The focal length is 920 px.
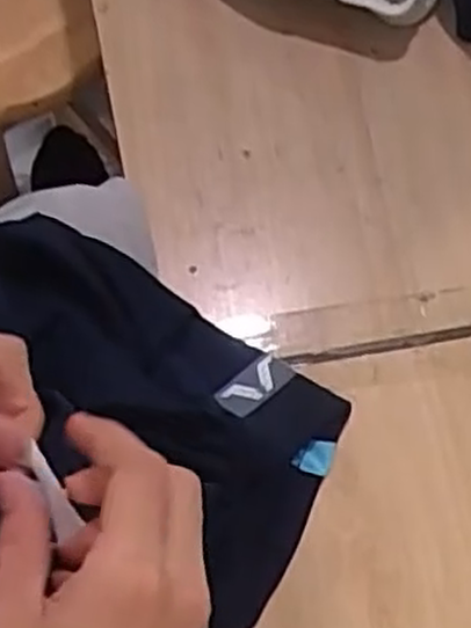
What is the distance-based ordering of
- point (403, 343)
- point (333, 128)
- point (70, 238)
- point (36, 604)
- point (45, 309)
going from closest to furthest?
point (36, 604) < point (45, 309) < point (70, 238) < point (403, 343) < point (333, 128)

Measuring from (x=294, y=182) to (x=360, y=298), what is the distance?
10.8 cm

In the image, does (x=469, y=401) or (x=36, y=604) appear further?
(x=469, y=401)

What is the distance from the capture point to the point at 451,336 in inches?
25.61

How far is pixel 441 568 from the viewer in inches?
22.85

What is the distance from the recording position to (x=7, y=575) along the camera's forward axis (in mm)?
350

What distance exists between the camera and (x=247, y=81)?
73.4 centimetres

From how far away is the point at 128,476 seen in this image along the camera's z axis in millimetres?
356

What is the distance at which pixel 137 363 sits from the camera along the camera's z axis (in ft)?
1.85

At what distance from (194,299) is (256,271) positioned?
0.161ft

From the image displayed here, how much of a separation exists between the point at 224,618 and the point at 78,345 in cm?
19.2

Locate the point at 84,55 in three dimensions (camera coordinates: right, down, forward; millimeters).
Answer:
(-156, -265, 989)

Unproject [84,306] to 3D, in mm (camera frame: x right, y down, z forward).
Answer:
(-91, -4, 554)

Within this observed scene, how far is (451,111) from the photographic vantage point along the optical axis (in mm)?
735

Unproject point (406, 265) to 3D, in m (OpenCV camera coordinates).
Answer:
(0.123, -0.034, 0.667)

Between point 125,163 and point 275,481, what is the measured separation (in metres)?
0.27

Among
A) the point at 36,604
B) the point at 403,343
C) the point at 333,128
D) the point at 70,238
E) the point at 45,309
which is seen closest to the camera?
the point at 36,604

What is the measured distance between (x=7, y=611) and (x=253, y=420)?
0.29 metres

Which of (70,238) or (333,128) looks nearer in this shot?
(70,238)

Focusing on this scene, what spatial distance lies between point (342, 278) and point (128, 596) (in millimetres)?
382

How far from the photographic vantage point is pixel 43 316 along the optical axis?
1.728 feet

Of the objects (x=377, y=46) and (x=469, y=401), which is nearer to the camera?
(x=469, y=401)

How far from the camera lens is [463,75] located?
74.8 centimetres
